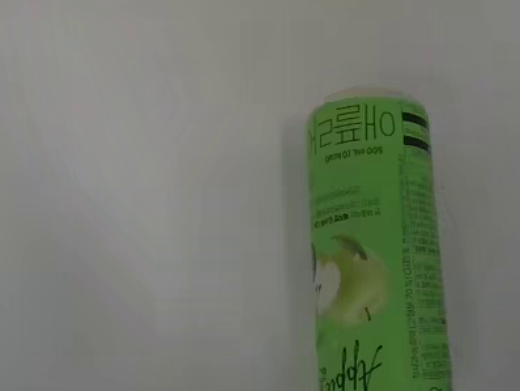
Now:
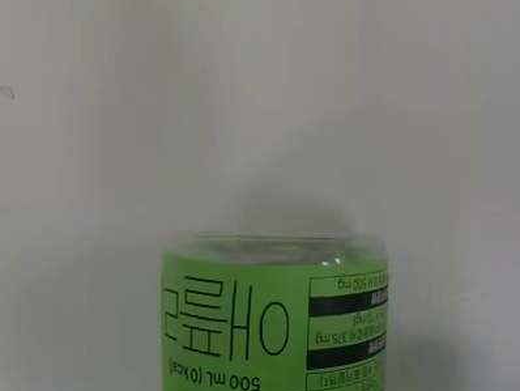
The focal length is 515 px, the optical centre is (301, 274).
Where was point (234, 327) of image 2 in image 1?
[367, 124]
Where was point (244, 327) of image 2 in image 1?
[372, 124]
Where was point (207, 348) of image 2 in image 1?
[352, 138]
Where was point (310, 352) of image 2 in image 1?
[404, 136]
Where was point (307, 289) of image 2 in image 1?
[400, 108]
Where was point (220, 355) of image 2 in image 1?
[360, 139]
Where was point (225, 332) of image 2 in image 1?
[362, 128]
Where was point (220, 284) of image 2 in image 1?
[357, 106]
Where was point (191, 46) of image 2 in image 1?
[293, 42]
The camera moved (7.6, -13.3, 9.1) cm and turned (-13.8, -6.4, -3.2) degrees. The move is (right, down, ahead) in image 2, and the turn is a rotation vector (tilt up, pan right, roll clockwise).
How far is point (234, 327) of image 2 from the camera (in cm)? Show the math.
Match in image 1: (367, 124)
Lens distortion: small
With the camera's turn undone = (367, 124) rotated by (13.8, 6.4, 3.2) degrees = (451, -23)
Parallax in y = -23 - 327 = -350 px
Pixels from centre = -23 - 274 = -297 px
Depth = (focal length * move down - pixels from centre * move ahead) / parallax = (515 * (-13.3) - (-297) * 9.1) / (-350) = (-6849.5 - (-2702.7)) / (-350) = -4146.8 / (-350) = 11.8 cm
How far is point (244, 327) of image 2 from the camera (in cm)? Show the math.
Match in image 1: (372, 124)
Lens distortion: small
With the camera's turn undone = (372, 124) rotated by (13.8, 6.4, 3.2) degrees = (457, -23)
Parallax in y = -23 - 327 = -350 px
Pixels from centre = -23 - 274 = -297 px
Depth = (focal length * move down - pixels from centre * move ahead) / parallax = (515 * (-13.3) - (-297) * 9.1) / (-350) = (-6849.5 - (-2702.7)) / (-350) = -4146.8 / (-350) = 11.8 cm
